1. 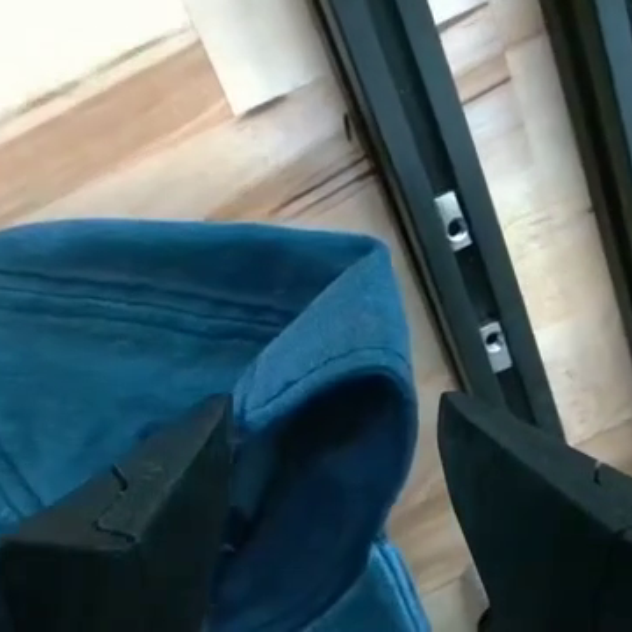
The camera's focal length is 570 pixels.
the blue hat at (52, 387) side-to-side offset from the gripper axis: Left 0.071 meters
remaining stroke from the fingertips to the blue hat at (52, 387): 0.032 meters
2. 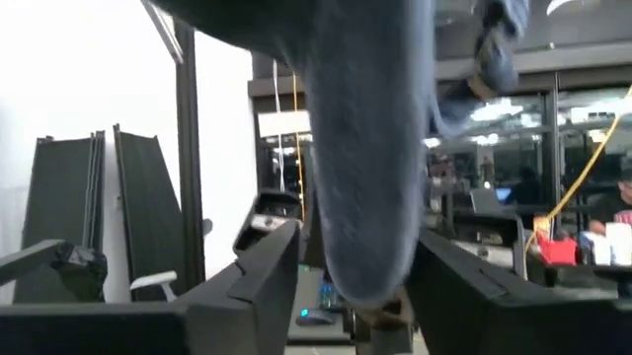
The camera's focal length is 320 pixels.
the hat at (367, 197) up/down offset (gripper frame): Up 0.024 meters
